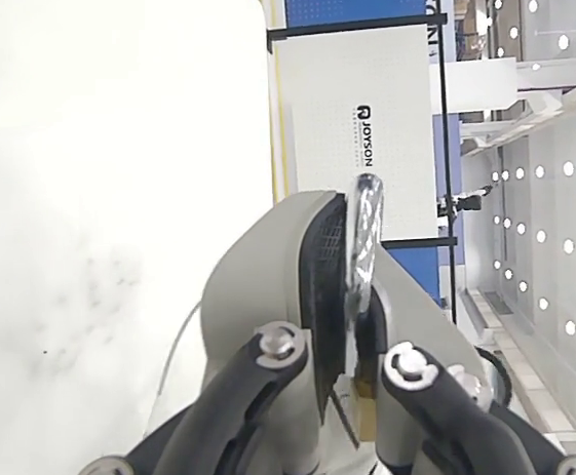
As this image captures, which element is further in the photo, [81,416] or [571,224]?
[571,224]

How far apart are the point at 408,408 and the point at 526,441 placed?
0.070 ft

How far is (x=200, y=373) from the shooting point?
505 mm

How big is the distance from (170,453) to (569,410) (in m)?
6.55

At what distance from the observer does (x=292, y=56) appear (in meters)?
3.05

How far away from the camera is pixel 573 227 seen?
5.53m

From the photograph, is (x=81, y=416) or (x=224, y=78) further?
(x=224, y=78)

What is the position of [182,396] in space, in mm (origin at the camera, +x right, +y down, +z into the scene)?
(-97, 147, 465)

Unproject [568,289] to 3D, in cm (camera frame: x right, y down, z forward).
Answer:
(345.6, 64.8, 564.8)

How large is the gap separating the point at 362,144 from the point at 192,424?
9.780 ft

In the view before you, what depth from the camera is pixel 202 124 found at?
509 mm

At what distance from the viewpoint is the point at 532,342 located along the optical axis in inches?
245.15

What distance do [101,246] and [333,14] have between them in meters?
3.00

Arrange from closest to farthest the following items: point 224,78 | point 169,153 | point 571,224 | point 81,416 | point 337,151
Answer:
point 81,416
point 169,153
point 224,78
point 337,151
point 571,224

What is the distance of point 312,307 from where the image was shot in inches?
4.25

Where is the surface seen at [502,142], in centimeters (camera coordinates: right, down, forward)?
(281.3, -126.3, 616.1)

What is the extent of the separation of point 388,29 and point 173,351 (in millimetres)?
2862

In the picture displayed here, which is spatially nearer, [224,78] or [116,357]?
[116,357]

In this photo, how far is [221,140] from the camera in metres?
0.56

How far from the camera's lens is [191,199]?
485 millimetres

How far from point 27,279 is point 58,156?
0.242 feet

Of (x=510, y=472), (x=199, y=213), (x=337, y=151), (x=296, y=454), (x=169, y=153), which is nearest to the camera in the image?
(x=510, y=472)

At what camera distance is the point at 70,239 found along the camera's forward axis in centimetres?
31.5
